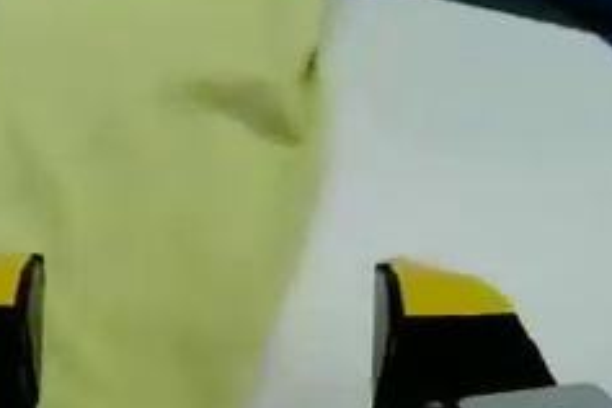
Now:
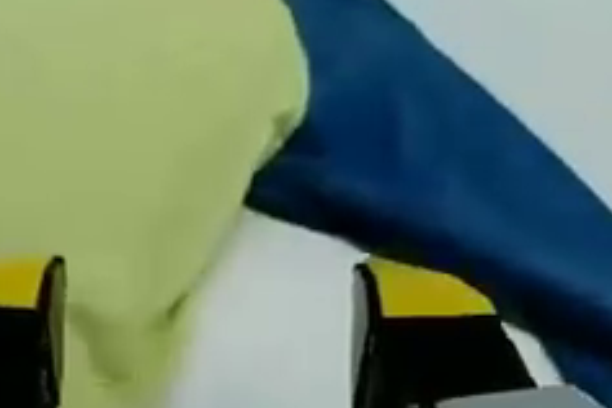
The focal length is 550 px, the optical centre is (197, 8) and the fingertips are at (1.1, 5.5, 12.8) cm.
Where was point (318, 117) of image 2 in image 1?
out of view
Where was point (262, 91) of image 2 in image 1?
out of view
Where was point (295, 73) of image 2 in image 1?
out of view
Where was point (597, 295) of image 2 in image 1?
out of view
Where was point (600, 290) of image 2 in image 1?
out of view
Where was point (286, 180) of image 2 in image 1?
out of view
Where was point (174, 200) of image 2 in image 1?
out of view
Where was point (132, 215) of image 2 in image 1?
[242, 14]
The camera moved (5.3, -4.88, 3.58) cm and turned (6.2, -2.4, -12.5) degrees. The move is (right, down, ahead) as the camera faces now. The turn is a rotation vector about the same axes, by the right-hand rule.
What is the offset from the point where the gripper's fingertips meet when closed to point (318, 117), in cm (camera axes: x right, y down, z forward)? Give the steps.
Match in image 1: out of view, so can't triangulate
Depth ~ 24.6 cm
Right of the camera ~ 5.6 cm
Down from the camera ~ 5.1 cm
Offset = (right, down, depth) - fingertips = (5.6, 5.1, 24.6) - (1.1, 5.5, 12.8) = (4.5, -0.4, 11.8) cm
Would the fingertips close on that exact spot? no
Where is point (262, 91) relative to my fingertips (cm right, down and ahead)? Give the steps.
Match in image 1: out of view, so can't triangulate
Depth ~ 26.0 cm
Right of the camera = (x - centre x) * depth / focal length = (262 - 197) * 26.0 / 550 = 3.1 cm
Down from the camera = (y - centre y) * depth / focal length = (91 - 8) * 26.0 / 550 = 3.9 cm
Offset = (right, down, depth) - fingertips = (3.1, 3.9, 26.0) - (1.1, 5.5, 12.8) = (2.0, -1.6, 13.2) cm
Would the fingertips close on that exact spot? no
